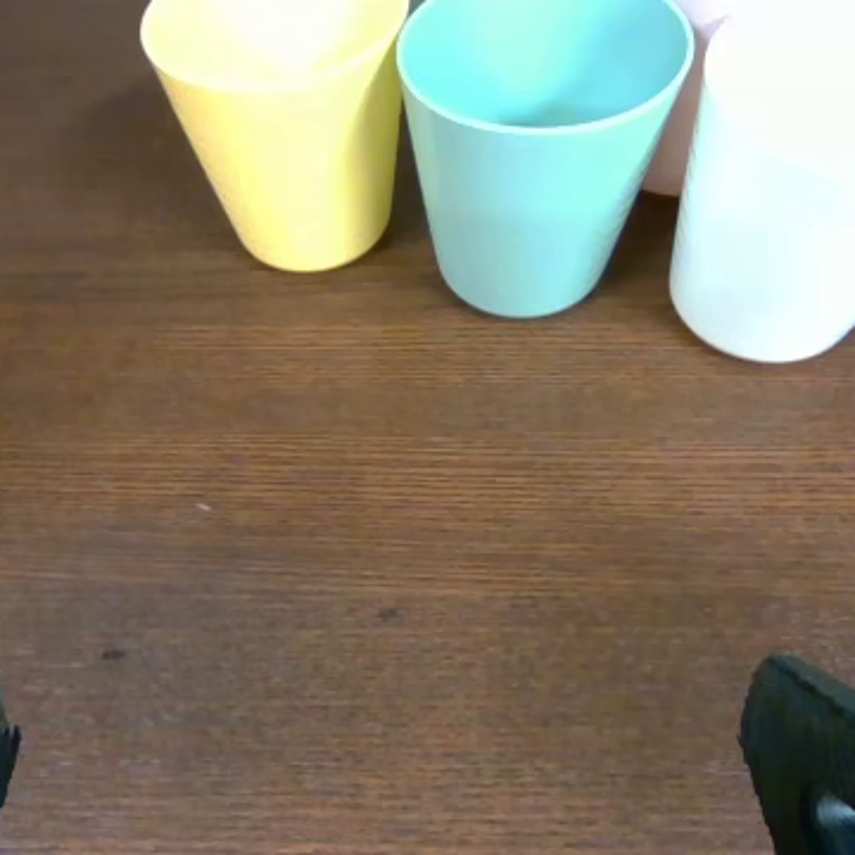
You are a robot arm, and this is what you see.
Is the teal cup at (542, 79) located at the right of the gripper, in this picture?
yes
Is the yellow cup at (290, 138) located at the right of the gripper, in this picture?
no
by how far is the teal cup at (542, 79) above or below the gripper axis in the wrist cam image
Round it. Say it as you would aloud.
up six centimetres
depth of the yellow cup at (290, 138)
Round it. Say it as you would aloud.
twenty-two centimetres
